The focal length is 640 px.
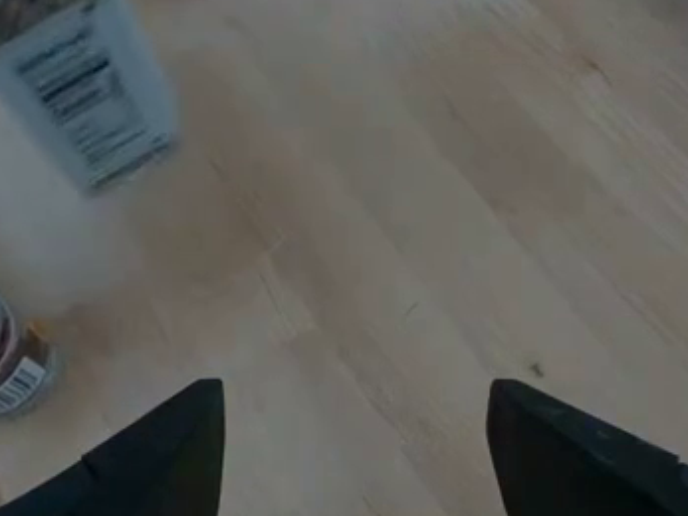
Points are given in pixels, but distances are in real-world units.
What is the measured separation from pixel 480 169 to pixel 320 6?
0.385 feet

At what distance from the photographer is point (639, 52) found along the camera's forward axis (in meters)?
0.310

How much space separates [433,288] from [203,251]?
0.305 feet

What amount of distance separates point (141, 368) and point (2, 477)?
0.061 meters

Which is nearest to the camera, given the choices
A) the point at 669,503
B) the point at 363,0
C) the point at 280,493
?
the point at 669,503

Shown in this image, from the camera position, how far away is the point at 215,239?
261mm

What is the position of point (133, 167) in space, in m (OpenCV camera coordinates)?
(-0.089, -0.038, 0.271)

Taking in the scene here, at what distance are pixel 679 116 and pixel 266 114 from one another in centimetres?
18.1

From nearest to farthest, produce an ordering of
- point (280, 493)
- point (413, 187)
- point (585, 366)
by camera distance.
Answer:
point (280, 493), point (585, 366), point (413, 187)

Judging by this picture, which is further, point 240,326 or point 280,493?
point 240,326

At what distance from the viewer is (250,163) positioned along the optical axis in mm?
278

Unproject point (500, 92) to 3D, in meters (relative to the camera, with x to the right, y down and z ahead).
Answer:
(0.070, -0.074, 0.298)

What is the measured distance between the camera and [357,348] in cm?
24.2

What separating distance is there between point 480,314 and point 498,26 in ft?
0.487

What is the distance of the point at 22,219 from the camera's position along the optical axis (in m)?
0.264

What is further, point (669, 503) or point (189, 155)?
point (189, 155)

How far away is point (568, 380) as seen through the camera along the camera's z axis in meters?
0.238

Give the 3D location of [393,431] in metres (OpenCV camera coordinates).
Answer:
(0.017, 0.062, 0.228)

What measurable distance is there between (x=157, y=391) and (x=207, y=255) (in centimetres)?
5.8

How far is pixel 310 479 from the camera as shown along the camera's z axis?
0.720ft

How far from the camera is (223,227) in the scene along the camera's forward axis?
264 mm

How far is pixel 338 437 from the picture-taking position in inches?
8.92

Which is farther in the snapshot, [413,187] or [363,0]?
[363,0]
